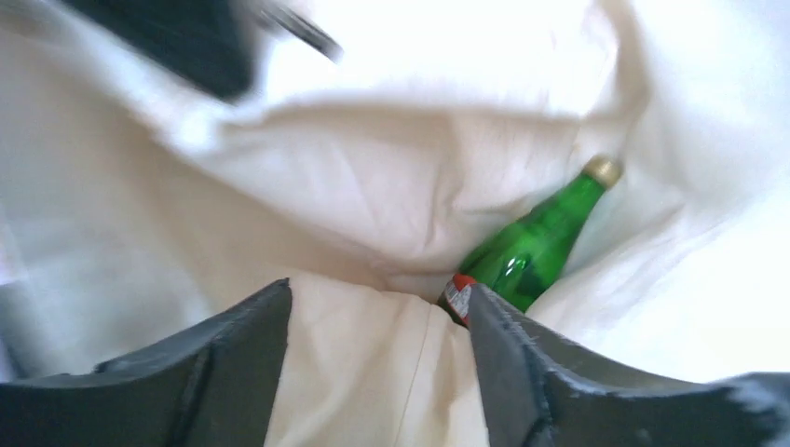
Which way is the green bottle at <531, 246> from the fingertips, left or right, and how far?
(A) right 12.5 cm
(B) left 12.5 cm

A

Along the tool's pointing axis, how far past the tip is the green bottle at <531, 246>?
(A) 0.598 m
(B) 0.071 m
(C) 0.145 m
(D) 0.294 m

C

